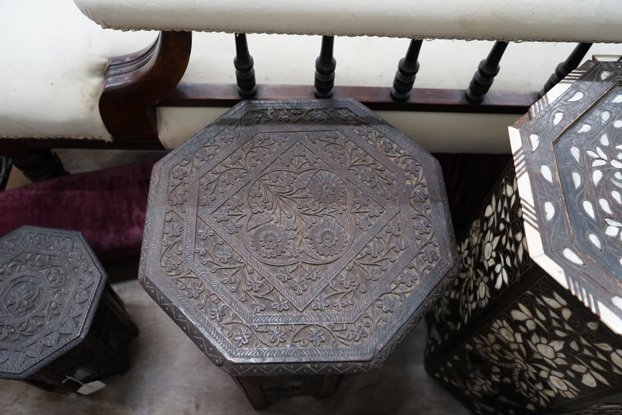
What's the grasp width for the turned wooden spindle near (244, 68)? I'd put it at 31 mm.
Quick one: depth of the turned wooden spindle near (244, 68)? Roughly 1063 mm.
